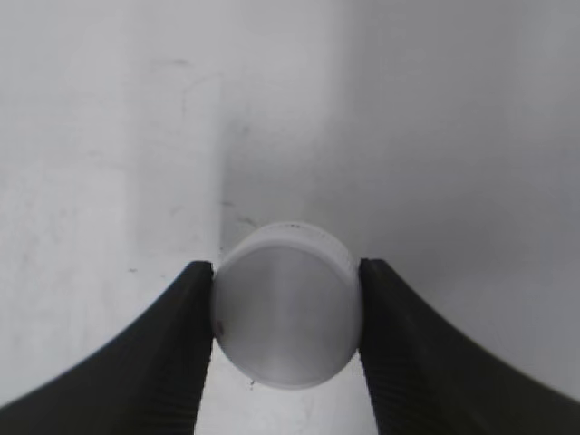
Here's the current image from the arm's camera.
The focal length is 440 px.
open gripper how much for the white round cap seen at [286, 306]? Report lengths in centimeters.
3.6 centimeters
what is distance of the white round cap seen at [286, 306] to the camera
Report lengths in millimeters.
107 millimeters
